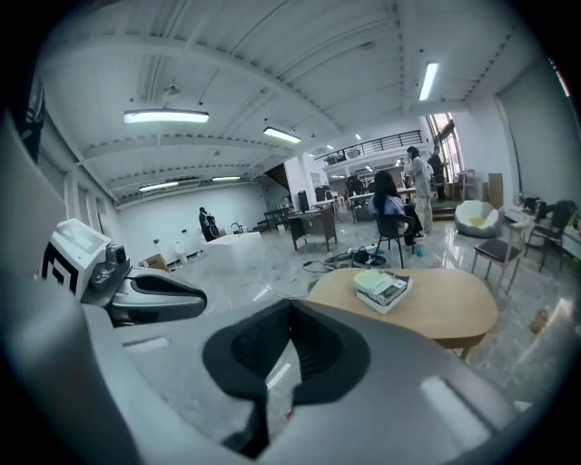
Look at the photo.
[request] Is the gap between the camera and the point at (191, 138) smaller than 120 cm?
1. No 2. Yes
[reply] 1.
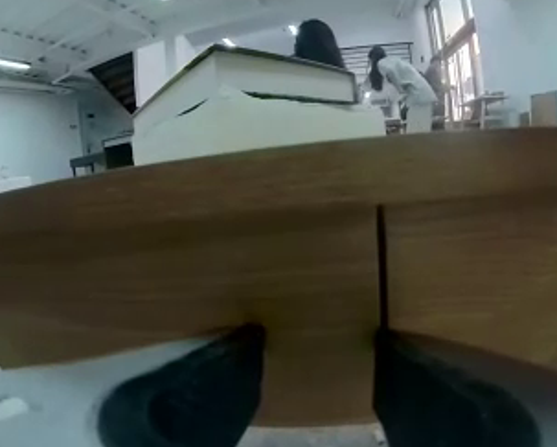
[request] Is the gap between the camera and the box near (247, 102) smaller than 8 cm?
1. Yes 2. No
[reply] 2.
